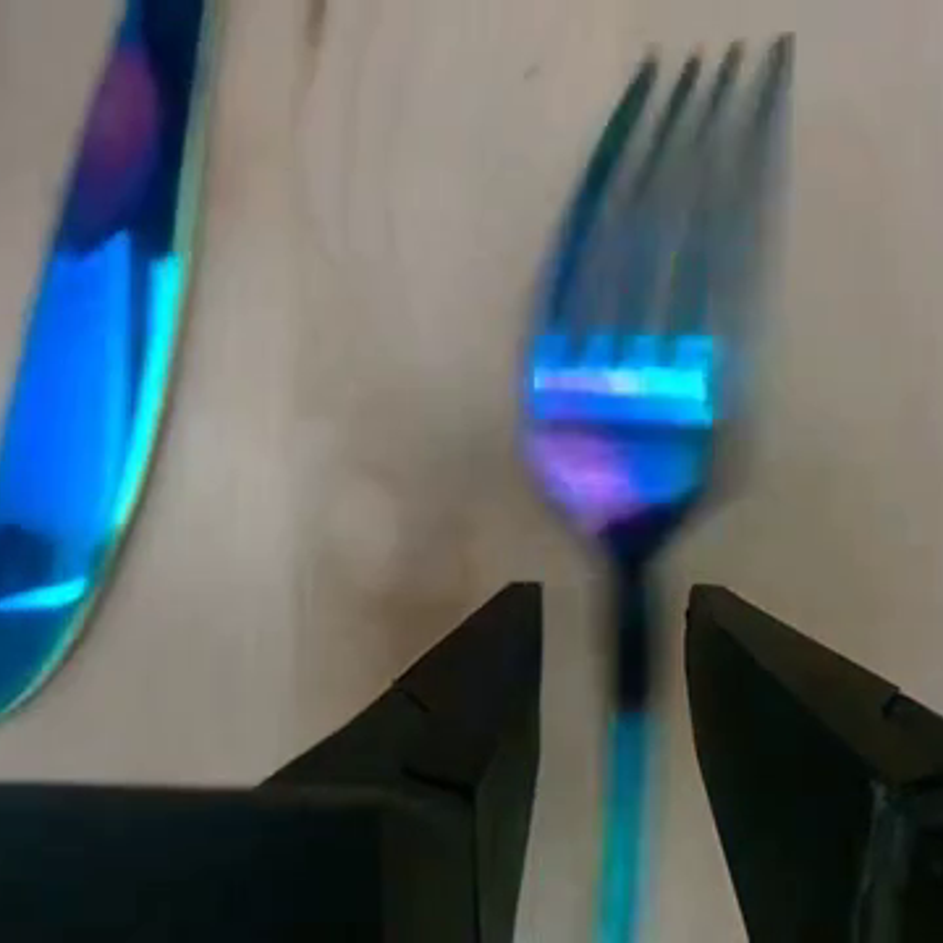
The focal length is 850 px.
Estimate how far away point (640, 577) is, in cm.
12.3
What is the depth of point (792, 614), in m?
0.12
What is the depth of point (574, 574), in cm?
12.4
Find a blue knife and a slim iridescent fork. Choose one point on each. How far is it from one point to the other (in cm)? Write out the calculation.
Blue knife: at (87, 394), depth ≈ 11.8 cm
Slim iridescent fork: at (637, 394), depth ≈ 11.8 cm
Offset across the image ≈ 7.7 cm
Depth offset = 11.8 - 11.8 = 0.0 cm
Straight-line distance = sqrt(offset across the image^2 + depth offset^2) = sqrt(7.7^2 + 0.0^2) = 7.7 cm
